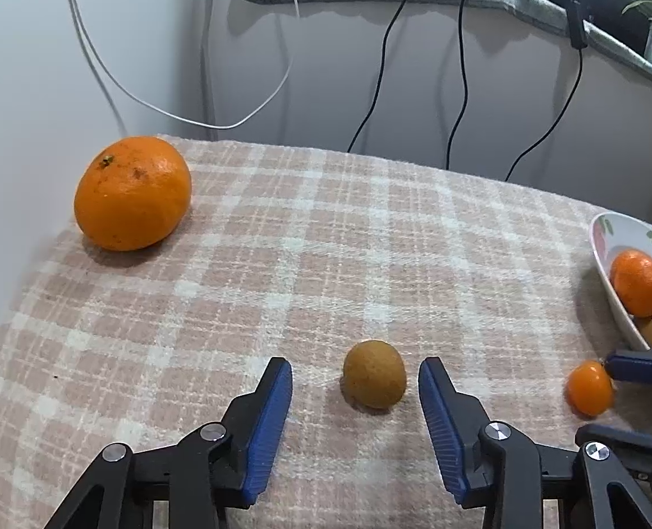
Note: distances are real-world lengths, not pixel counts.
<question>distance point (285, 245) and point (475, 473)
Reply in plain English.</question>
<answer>The straight-line distance between point (285, 245) and point (475, 473) is 150 mm.</answer>
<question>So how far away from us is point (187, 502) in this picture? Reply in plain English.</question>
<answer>The depth of point (187, 502) is 53 mm.</answer>
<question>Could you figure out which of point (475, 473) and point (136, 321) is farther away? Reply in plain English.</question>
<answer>Between point (475, 473) and point (136, 321), the greater distance from the camera belongs to point (136, 321).</answer>
